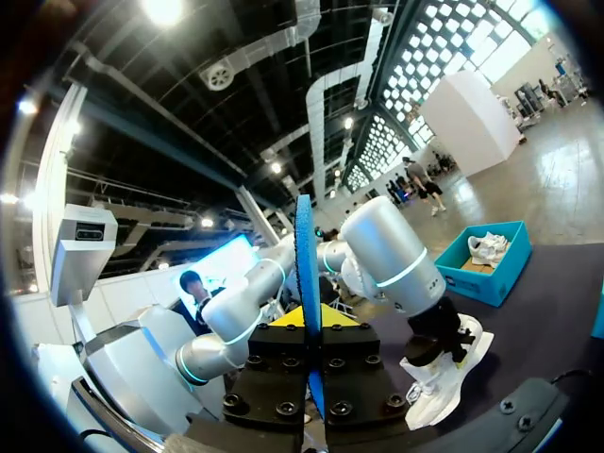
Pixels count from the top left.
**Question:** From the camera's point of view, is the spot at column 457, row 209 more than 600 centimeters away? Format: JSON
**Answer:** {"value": false}

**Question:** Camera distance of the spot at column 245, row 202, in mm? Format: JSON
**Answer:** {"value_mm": 6302}

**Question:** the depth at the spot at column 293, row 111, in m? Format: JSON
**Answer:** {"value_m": 5.036}

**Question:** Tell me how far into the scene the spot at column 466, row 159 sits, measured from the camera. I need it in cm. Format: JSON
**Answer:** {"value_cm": 419.1}

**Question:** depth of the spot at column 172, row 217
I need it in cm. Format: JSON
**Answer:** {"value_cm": 504.8}

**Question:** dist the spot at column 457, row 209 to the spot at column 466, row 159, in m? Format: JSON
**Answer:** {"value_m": 2.172}

